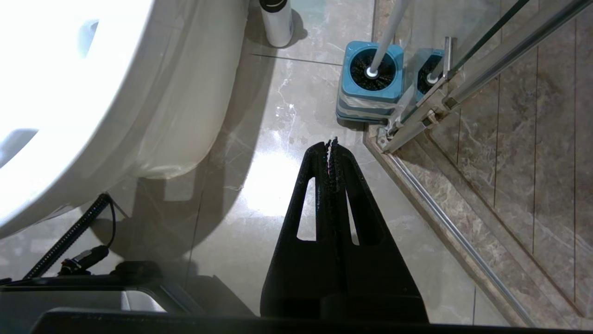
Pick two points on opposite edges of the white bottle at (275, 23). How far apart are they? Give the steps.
True size ≈ 6.4 cm
Endpoints: (264, 24), (293, 22)
Size in pixels = sqrt((293 - 264)^2 + (24 - 22)^2) = 29 px
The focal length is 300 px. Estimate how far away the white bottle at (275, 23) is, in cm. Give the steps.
Depth = focal length * true size / size in pixels = 300 * 6.4 / 29 = 66.2 cm
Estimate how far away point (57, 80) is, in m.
0.441
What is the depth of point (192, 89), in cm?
48.4
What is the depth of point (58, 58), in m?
0.449
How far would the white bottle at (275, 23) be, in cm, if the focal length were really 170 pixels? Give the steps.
Depth = focal length * true size / size in pixels = 170 * 6.4 / 29 = 37.5 cm
